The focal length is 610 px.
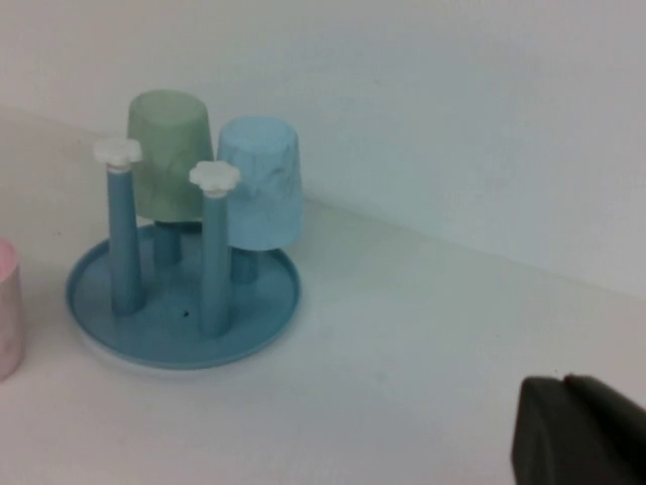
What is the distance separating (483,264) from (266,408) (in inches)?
10.07

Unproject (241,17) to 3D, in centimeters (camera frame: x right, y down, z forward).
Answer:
(-6.7, -21.2, 56.2)

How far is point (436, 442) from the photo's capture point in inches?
16.06

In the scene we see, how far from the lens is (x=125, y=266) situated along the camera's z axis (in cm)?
44.4

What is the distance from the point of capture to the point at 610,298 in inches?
21.18

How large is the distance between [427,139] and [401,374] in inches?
8.30

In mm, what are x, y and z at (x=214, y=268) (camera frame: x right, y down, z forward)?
(-69, 13, 422)

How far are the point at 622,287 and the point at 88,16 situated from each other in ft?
1.89

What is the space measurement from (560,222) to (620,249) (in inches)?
2.05

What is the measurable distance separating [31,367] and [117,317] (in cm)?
6.7

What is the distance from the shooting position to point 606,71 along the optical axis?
45.0 cm

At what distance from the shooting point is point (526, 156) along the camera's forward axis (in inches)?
20.06

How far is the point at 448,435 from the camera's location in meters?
0.41

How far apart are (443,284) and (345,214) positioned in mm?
126

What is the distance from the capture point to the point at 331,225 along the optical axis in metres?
0.59

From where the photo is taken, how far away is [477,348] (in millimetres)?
479

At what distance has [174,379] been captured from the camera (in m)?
0.43

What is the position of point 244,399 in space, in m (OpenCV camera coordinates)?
(-0.048, 0.103, 0.420)
